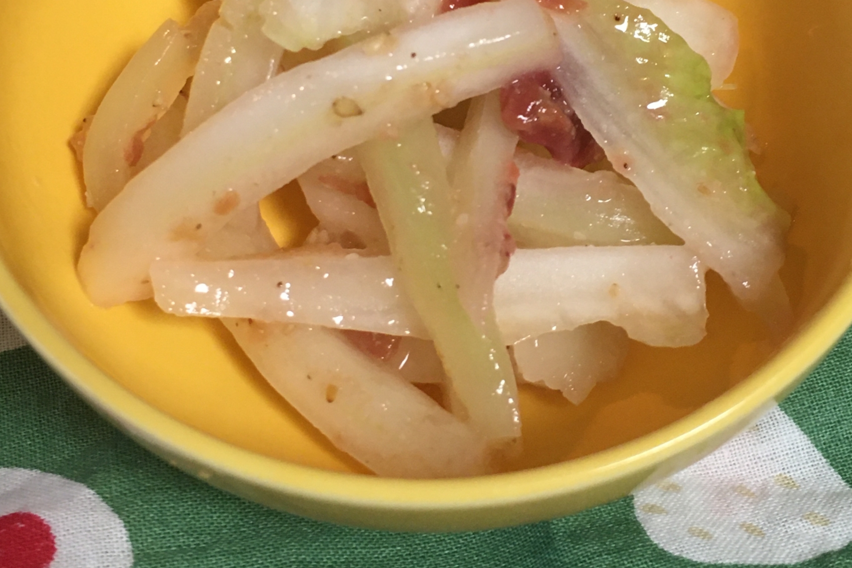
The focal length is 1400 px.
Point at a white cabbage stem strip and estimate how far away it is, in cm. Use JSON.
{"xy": [519, 292], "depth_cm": 15.0}
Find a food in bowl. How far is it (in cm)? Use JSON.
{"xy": [423, 193], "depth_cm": 14.9}
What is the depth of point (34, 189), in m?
0.154
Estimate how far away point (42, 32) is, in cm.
16.0
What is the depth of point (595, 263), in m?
0.151
